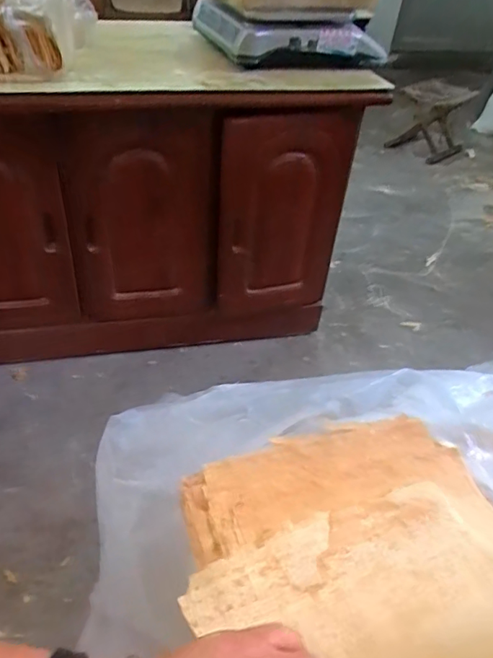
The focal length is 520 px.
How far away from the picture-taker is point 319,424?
60.1 centimetres

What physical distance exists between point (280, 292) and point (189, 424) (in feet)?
2.457

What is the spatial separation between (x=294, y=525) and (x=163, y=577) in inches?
7.33

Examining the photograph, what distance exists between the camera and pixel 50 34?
83.6 cm

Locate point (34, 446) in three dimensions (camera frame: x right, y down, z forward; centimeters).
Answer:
(-48.4, 26.7, 116.0)

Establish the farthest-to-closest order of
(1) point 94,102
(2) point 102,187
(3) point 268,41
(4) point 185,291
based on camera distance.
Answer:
1. (4) point 185,291
2. (2) point 102,187
3. (3) point 268,41
4. (1) point 94,102

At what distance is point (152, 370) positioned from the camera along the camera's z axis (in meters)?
1.375

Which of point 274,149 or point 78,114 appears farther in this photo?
point 274,149

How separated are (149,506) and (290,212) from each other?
2.551 feet

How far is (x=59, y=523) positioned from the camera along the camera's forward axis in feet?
3.309

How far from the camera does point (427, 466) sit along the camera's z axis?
0.555 meters

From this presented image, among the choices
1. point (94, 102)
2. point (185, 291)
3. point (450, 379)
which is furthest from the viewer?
point (185, 291)

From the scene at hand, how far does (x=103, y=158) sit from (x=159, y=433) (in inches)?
25.26

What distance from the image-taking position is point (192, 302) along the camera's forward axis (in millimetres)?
1338

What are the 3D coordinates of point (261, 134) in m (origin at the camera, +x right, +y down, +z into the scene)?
(0.030, -0.389, 1.034)

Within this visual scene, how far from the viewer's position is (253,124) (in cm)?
101.5

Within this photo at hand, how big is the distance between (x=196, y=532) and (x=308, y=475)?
127mm

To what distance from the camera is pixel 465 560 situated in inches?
17.78

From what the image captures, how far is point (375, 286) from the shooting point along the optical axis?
170.0 cm

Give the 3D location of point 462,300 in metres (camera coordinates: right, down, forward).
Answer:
(0.675, -0.089, 1.636)

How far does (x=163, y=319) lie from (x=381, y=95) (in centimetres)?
72.5

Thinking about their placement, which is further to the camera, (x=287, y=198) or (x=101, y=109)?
(x=287, y=198)
